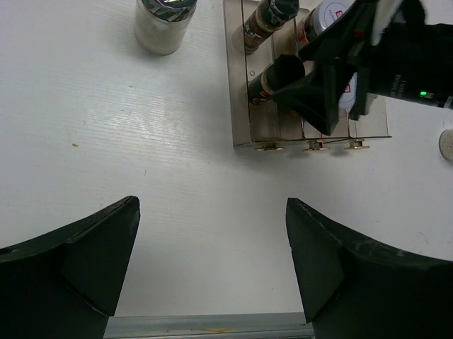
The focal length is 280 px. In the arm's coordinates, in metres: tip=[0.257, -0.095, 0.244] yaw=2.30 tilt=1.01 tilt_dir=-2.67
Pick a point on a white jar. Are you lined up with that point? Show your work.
White jar: at (163, 20)
Spot straight below the gripper: (151, 196)
Error right in the image ~ -0.005 m (measured parallel to the ground, though from here the point appears right of the landing spot)
Error up in the image ~ 0.187 m
Image right, in the arm's axes = (cos(yaw), sin(yaw)) = (cos(2.30), sin(2.30)) = (-0.666, 0.746)
Image up, in the arm's axes = (-sin(yaw), cos(yaw)) = (-0.746, -0.666)
Move = error right * image right + error up * image up = -0.005 * (-0.666, 0.746) + 0.187 * (-0.746, -0.666) = (-0.136, -0.128) m
New position = tip + move = (0.257, -0.095) + (-0.136, -0.128) = (0.121, -0.223) m
Distance to move = sqrt((-0.136)**2 + (-0.128)**2) = 0.187 m
Lined up (within 0.02 m)? 0.187 >= 0.02, so no
